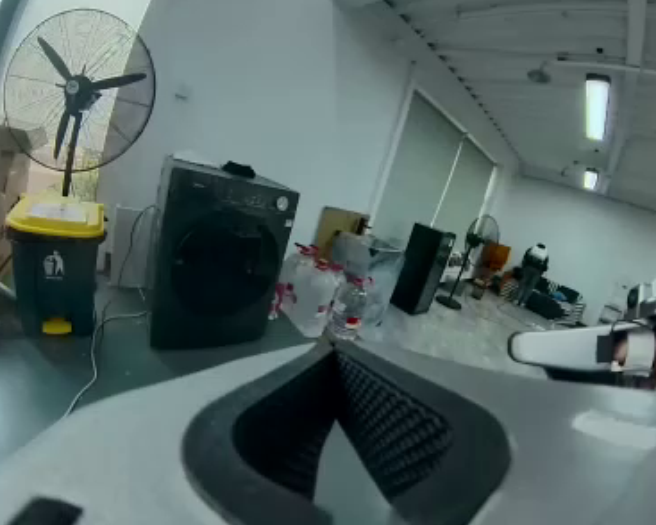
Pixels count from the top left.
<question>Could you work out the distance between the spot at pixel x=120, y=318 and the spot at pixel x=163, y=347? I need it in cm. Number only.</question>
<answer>32.6</answer>
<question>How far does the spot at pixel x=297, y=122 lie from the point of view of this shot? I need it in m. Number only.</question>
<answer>1.883</answer>
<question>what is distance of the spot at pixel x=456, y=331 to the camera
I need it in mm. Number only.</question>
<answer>3118</answer>
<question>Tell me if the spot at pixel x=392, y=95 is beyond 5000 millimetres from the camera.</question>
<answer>no</answer>
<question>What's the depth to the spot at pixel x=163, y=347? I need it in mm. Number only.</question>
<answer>1171</answer>
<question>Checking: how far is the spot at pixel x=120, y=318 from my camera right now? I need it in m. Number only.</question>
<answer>1.228</answer>
